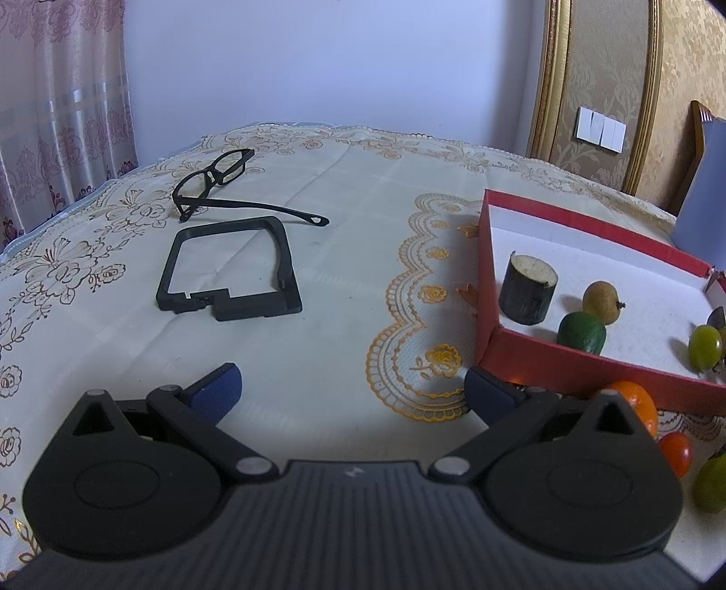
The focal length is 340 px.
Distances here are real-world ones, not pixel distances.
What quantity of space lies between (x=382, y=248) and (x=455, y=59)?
2.469ft

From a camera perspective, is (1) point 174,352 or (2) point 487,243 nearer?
(1) point 174,352

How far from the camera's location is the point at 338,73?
2.478ft

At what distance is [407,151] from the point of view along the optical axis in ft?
1.55

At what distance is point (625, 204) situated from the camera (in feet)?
1.41

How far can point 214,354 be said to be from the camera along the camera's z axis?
0.531 ft

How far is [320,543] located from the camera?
0.136ft

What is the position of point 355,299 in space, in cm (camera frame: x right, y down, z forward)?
(0.1, 0.7, 20.3)

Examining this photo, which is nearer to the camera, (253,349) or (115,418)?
(115,418)

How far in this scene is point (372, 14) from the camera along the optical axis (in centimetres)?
65.2

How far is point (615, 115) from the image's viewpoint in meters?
0.62

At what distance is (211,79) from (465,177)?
31.78 inches

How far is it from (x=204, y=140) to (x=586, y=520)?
2.147ft

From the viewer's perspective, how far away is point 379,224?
11.13 inches

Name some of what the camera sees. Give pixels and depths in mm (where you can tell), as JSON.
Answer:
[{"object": "yellow-green fruit", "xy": [712, 483]}, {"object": "embroidered tablecloth", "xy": [317, 227], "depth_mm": 274}]

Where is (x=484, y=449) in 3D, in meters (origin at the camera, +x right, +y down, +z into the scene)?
(0.027, 0.034, 0.061)

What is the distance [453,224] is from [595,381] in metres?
0.19

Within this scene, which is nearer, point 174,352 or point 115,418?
point 115,418
